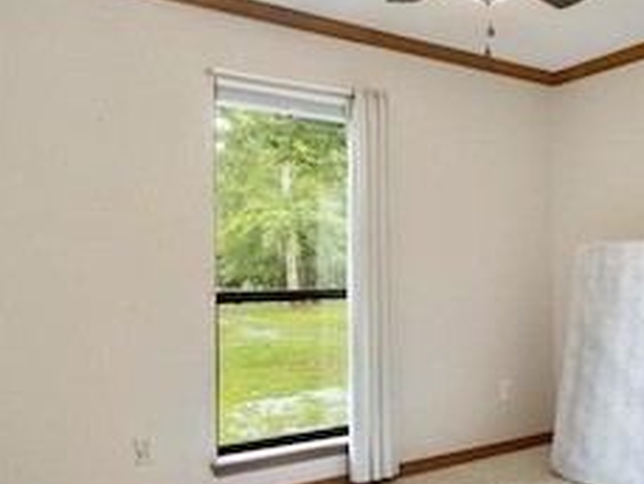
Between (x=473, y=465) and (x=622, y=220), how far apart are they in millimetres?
1747

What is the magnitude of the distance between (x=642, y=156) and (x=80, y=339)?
3.11 meters

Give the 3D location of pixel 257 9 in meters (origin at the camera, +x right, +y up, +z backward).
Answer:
(-0.27, 1.14, -3.93)

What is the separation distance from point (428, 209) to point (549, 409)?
64.0 inches

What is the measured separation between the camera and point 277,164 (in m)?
4.14

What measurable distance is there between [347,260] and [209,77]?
1.15m

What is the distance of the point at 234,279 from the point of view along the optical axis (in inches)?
156

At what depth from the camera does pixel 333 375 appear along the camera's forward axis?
4.21 meters

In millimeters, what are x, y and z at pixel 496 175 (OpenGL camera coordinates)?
(1118, 422, -4651)

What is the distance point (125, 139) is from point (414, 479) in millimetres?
2277

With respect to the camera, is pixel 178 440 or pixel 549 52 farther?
pixel 549 52

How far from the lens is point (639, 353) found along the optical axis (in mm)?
3698

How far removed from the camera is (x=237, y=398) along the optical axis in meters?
3.98

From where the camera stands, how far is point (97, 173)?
362 cm

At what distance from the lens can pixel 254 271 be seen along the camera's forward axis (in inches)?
159

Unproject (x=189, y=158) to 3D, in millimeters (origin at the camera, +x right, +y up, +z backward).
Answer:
(-566, 382, -3804)

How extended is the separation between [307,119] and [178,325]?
4.22ft

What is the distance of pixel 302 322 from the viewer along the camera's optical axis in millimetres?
4145

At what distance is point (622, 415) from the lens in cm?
371

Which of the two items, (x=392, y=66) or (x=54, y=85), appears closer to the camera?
(x=54, y=85)

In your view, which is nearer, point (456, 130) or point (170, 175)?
point (170, 175)
